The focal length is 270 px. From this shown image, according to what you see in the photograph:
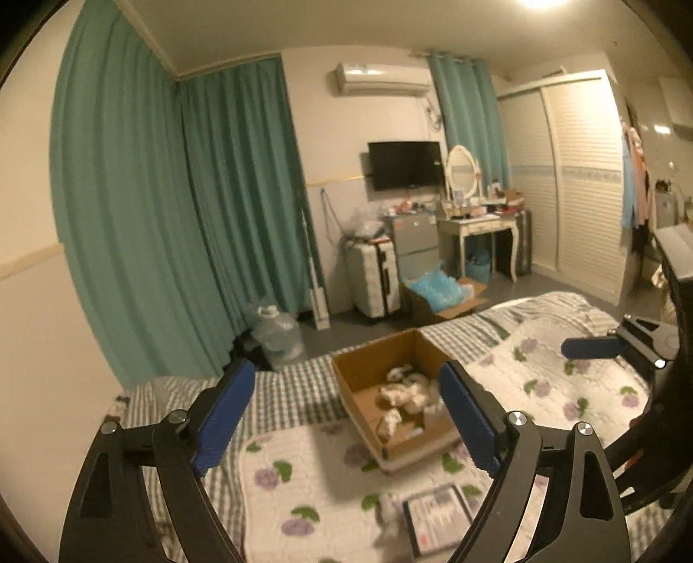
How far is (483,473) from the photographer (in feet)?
1.025

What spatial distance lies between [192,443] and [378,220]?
6.607 feet

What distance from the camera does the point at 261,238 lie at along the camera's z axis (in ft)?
6.948

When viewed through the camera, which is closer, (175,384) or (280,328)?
(175,384)

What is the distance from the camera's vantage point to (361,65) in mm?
1603

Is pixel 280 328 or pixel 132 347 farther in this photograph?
pixel 280 328

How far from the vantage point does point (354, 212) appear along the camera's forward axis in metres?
2.158

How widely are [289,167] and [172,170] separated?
955mm

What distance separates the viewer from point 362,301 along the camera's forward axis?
2142 mm

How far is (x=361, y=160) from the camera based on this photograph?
204.3 cm

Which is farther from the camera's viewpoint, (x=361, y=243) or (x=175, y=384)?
(x=361, y=243)

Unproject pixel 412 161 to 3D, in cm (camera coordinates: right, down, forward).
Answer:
(59.9, -113.5, 207.1)

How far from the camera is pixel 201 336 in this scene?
148.0cm

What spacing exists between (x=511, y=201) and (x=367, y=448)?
8.320ft

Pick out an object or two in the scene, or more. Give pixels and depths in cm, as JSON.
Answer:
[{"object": "box", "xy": [368, 362], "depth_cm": 50.4}, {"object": "floral quilt", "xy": [303, 472], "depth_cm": 36.7}]

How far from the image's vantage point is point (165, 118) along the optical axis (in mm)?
1232

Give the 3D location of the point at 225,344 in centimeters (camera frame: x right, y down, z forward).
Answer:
(-89.9, 40.4, 187.9)

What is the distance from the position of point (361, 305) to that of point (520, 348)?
1.729 m
